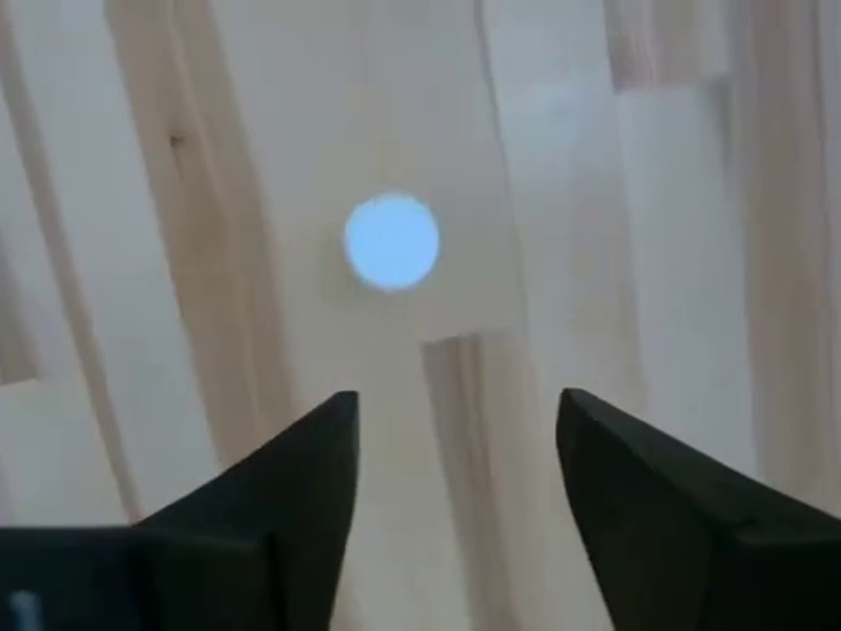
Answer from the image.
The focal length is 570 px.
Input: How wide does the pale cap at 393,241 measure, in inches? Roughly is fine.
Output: 1
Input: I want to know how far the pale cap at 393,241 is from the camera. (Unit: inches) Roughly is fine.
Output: 6
